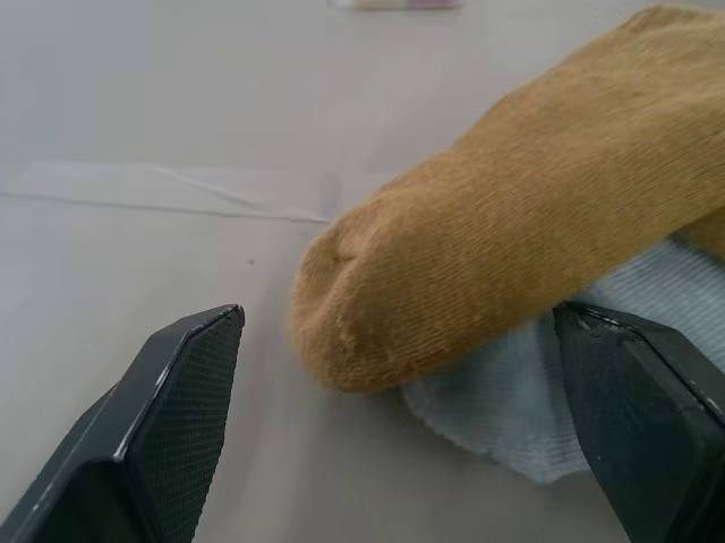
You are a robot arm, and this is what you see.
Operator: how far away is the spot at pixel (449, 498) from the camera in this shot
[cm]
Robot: 9.6 cm.
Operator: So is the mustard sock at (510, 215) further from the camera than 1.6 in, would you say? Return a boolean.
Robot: True
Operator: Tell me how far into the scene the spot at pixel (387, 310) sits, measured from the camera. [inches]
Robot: 3.4 in.
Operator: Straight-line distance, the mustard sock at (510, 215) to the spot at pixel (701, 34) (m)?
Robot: 0.088 m.
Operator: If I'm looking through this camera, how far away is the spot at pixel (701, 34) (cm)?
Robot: 11.9 cm.
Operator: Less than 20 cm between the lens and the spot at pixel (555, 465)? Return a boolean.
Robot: True
